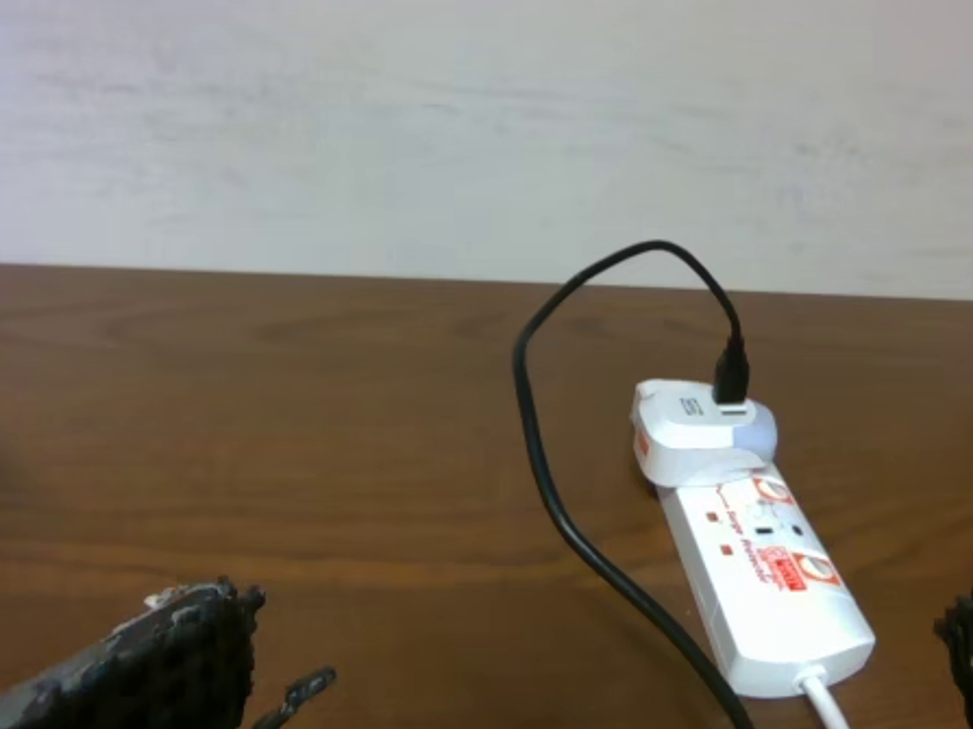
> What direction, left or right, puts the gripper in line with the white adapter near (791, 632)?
Right.
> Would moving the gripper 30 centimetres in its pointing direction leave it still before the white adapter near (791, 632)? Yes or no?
No.
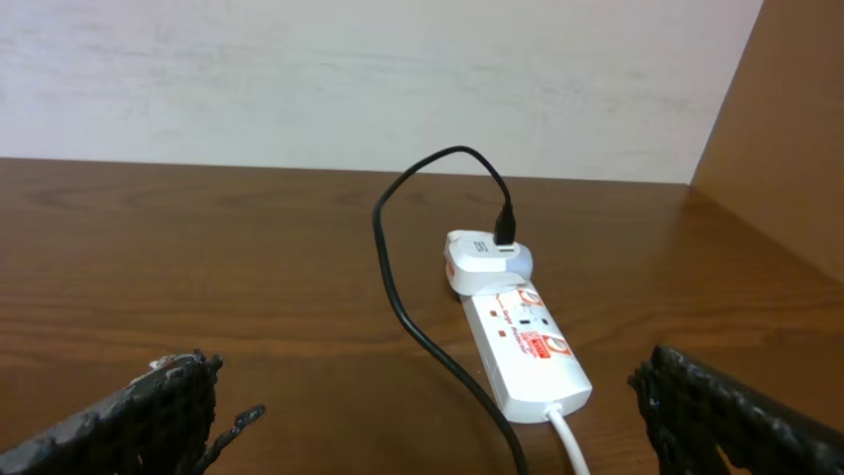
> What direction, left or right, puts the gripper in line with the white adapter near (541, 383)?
Right.
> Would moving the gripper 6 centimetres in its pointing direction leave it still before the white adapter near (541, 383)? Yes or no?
Yes.
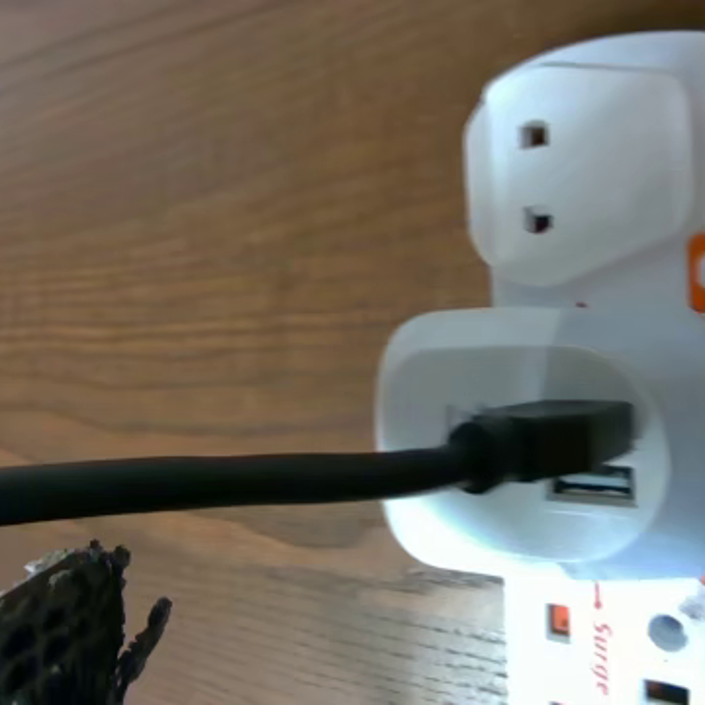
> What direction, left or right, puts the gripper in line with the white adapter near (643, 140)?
Right.
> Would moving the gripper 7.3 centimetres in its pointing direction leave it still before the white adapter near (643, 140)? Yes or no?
No.
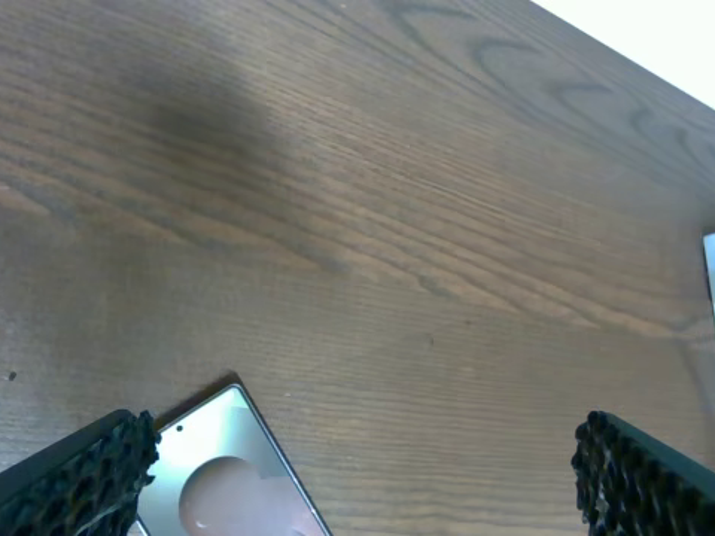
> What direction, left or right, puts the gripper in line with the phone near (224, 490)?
Left.
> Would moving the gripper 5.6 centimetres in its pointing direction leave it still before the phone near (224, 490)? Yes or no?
Yes.
